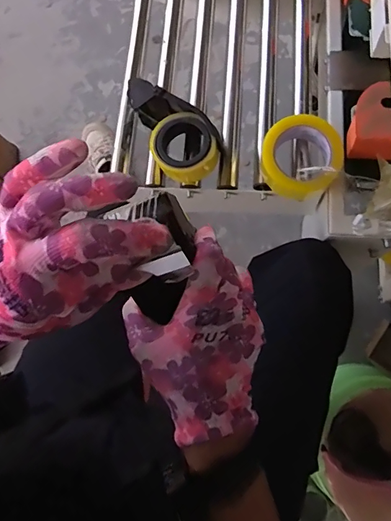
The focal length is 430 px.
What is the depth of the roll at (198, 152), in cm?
61.2
